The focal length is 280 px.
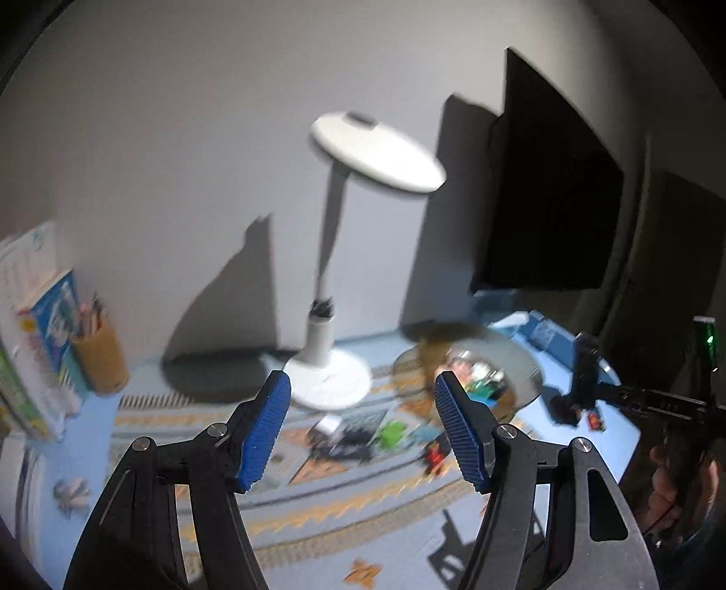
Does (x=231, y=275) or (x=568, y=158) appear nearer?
(x=231, y=275)

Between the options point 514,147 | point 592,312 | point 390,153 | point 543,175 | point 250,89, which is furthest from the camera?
point 592,312

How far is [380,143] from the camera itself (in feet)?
0.89

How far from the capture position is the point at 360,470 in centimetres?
32.8

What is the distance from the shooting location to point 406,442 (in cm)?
37.9

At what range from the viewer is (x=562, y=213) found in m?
0.56

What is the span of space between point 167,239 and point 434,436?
0.52 metres

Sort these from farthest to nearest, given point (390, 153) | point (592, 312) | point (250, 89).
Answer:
1. point (592, 312)
2. point (250, 89)
3. point (390, 153)

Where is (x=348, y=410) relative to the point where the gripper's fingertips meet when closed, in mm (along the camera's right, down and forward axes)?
(-18, 139, 296)

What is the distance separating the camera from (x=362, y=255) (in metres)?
0.51

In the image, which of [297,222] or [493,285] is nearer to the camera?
[297,222]

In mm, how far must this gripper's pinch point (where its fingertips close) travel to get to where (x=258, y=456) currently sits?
66

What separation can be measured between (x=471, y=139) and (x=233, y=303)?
575mm

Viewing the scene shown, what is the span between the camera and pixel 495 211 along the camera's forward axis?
0.46 meters

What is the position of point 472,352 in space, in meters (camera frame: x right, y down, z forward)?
(0.257, 0.112, 0.592)

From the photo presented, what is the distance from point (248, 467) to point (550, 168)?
2.318 ft

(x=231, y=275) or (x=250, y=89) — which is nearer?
(x=250, y=89)

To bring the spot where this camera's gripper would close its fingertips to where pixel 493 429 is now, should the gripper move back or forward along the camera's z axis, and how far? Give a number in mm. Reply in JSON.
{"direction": "back", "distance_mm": 56}

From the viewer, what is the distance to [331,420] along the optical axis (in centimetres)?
37.2

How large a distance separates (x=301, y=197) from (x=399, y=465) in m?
0.43

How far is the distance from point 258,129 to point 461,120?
0.39 metres

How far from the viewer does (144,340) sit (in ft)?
1.31

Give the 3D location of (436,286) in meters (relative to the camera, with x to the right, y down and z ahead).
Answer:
(0.177, -0.039, 0.624)

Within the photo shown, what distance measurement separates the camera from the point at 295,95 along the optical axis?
33.3 centimetres

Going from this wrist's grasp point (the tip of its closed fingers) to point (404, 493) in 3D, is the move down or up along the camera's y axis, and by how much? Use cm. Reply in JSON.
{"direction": "down", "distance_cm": 21.3}

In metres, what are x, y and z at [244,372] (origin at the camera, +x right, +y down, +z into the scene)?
(-0.208, 0.125, 0.464)
